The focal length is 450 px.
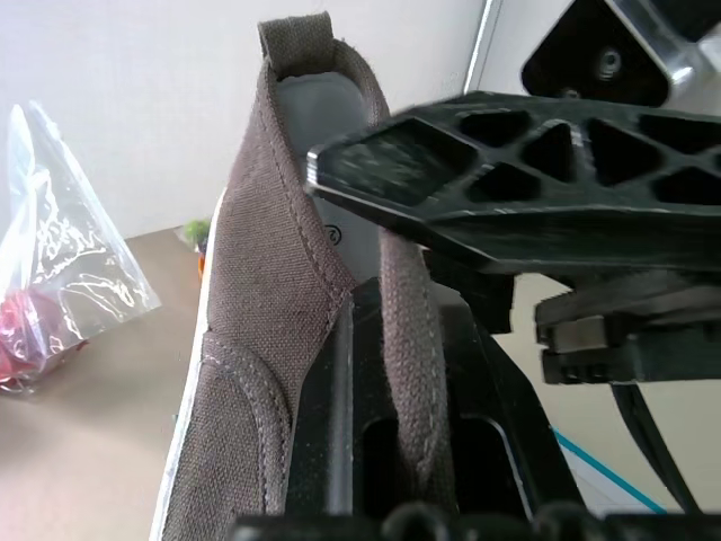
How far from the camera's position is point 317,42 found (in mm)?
116

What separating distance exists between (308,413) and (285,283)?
1.71 inches

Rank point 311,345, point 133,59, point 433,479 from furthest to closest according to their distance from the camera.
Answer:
point 133,59 → point 311,345 → point 433,479

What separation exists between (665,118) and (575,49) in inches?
2.61

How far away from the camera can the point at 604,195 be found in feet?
0.200

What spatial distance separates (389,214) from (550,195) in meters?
0.022

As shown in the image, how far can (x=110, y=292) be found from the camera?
33.5cm

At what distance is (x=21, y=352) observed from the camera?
332mm

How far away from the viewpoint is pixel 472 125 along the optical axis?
69 mm

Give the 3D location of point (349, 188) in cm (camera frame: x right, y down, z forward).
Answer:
(-0.1, -1.2, 6.3)

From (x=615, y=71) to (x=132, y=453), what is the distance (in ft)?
1.174

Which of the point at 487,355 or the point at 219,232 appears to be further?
the point at 219,232

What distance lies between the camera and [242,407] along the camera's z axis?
0.292ft

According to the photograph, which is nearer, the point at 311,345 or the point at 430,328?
the point at 430,328

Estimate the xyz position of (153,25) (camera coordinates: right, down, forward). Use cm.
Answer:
(-21.1, -25.3, 45.0)

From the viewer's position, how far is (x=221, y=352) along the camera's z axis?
9.5 centimetres

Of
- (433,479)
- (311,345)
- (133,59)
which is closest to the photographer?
(433,479)

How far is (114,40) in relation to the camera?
428mm

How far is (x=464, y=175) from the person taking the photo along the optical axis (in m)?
0.064

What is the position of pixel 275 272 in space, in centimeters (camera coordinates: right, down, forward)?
(-1.9, 0.0, 10.1)

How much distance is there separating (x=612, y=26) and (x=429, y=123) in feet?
0.267

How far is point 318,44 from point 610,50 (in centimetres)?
7.7

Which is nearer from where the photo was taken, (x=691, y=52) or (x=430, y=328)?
(x=430, y=328)
